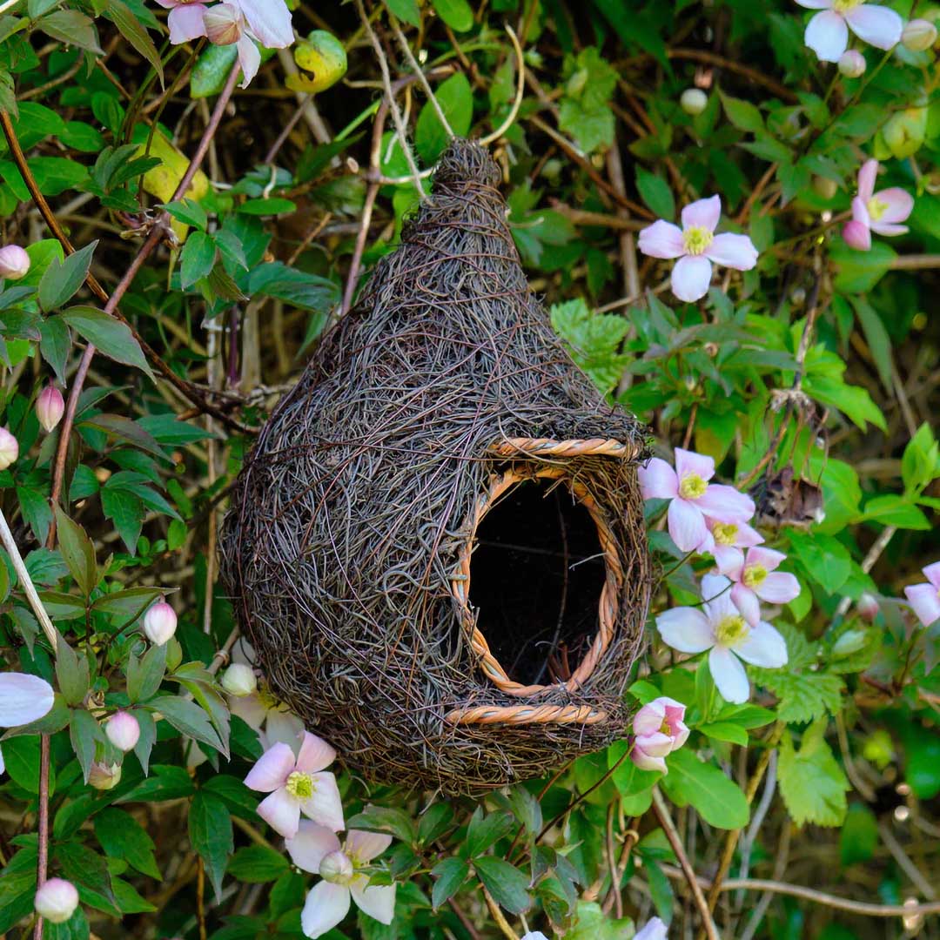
1. Check which is bigger: the teardrop-shaped bird house or the green leaf located at [211, 835].
That's the teardrop-shaped bird house.
2. Let's figure out how wide the pink flower bud located at [658, 732] is. (in centimeters)
Looks like 2.2 cm.
3. Tell me if the teardrop-shaped bird house would slide into a 28 cm opening without touching the sides. Answer yes or no.
yes
4. How long is the pink flower bud located at [658, 732] at its longest point in centimeters?
3.0 cm, roughly.
5. Jaw opening for the green leaf located at [211, 835] in centimeters?
I'd estimate 1.7 cm.
6. distance from camera to the teardrop-shaped bird house in centimeters?
65.6 cm from the camera.
